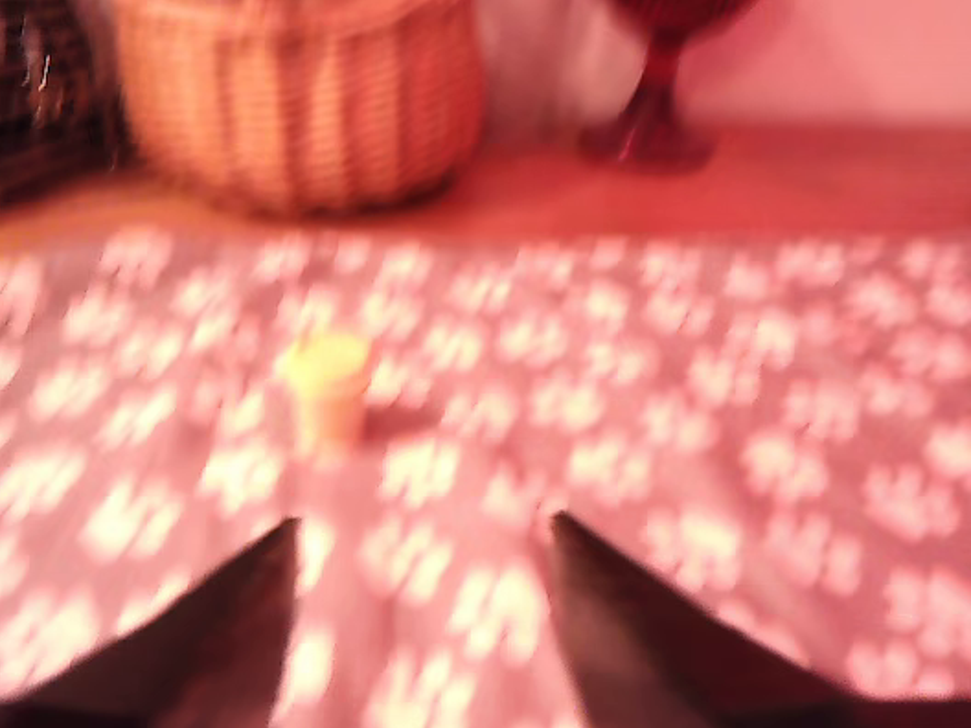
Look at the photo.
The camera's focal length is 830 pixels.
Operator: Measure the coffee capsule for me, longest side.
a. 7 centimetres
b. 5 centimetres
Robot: b. 5 centimetres
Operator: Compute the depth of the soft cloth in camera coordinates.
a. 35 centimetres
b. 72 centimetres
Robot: a. 35 centimetres
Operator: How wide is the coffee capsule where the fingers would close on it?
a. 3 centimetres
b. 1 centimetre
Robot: a. 3 centimetres
